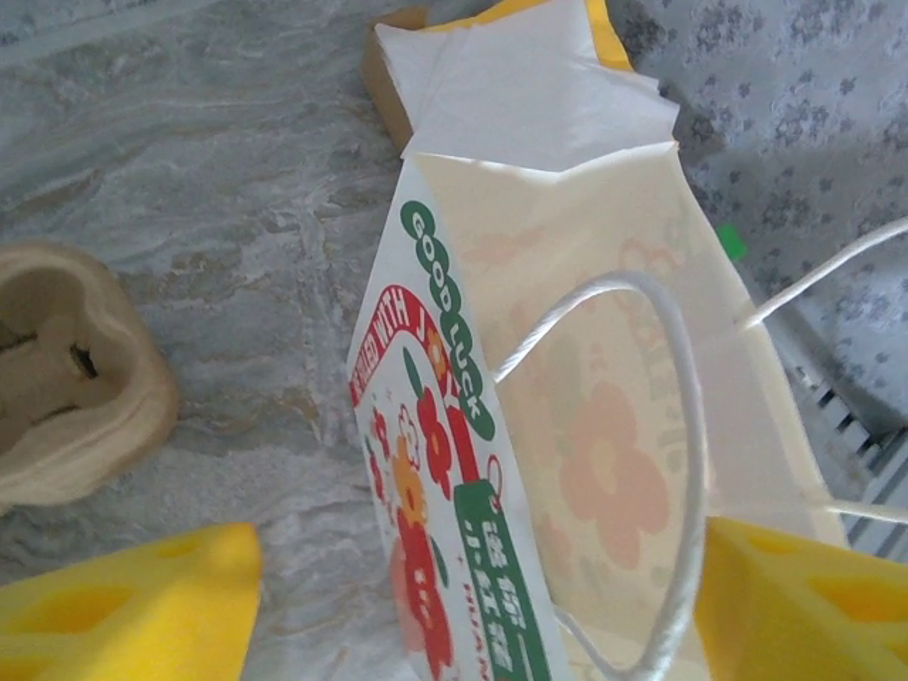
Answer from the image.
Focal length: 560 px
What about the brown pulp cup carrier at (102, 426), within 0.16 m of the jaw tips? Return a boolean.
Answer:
false
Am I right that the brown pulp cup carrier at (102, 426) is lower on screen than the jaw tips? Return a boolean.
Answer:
false
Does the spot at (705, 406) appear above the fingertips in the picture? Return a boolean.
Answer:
true
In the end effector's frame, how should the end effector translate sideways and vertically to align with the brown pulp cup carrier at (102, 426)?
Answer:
0.165 m to the left, then 0.071 m down
